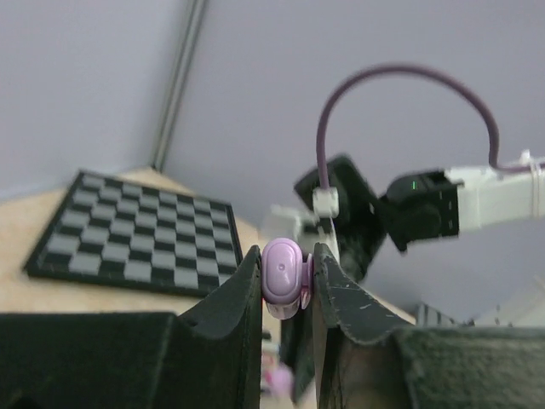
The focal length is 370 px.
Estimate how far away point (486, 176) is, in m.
0.375
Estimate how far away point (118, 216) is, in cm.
64.7
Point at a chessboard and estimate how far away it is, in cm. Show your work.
Position in the image: (135, 236)
Edges: (49, 222), (239, 246)
Apparent span = sqrt((239 - 49)^2 + (246 - 222)^2) = 192 px
Actual span: about 31.3 cm
Distance = focal length * actual span / apparent span = 370 * 31.3 / 192 = 60.3 cm
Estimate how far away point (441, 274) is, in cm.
78.5
